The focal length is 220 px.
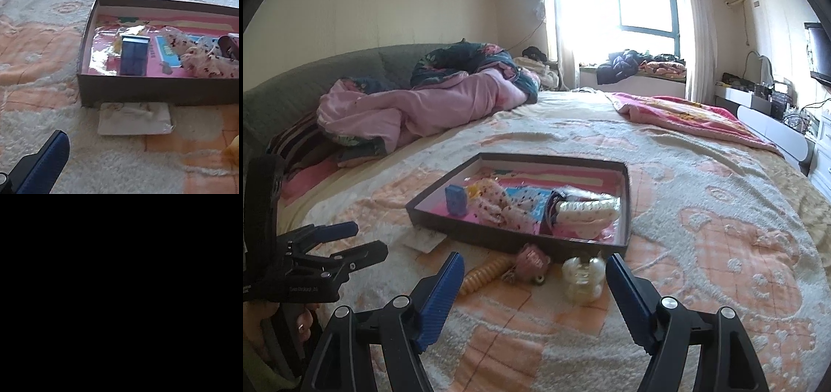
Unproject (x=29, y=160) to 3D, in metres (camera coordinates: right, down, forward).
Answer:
(-0.040, 0.028, 0.091)

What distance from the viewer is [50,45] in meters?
0.317

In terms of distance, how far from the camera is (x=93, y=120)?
0.213 m

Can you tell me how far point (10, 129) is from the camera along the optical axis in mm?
199

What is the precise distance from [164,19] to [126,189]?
1.040 ft

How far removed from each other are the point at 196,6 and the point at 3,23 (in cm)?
36.6

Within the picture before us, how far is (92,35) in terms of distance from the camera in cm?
31.9

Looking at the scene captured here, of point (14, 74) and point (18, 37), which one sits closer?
point (14, 74)

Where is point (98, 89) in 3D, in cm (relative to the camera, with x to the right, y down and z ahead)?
(-2.0, -0.7, 21.1)

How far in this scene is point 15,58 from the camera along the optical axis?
0.293m

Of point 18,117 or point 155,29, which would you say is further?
point 155,29

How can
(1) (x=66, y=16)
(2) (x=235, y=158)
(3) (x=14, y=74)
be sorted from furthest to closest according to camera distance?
(1) (x=66, y=16) > (3) (x=14, y=74) > (2) (x=235, y=158)

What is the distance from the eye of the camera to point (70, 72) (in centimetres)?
26.8

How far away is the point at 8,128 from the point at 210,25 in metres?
0.369

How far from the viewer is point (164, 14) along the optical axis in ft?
1.258

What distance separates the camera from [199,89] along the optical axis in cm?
21.2

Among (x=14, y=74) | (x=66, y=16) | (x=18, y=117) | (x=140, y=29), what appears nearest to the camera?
(x=18, y=117)

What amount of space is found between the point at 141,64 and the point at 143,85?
4.9 centimetres

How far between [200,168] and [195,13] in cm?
31.0

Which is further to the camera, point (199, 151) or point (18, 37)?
point (18, 37)

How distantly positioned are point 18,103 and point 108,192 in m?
0.132

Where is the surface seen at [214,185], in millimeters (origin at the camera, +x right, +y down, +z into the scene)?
(74, 74, 161)

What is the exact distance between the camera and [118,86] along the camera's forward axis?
0.680 feet
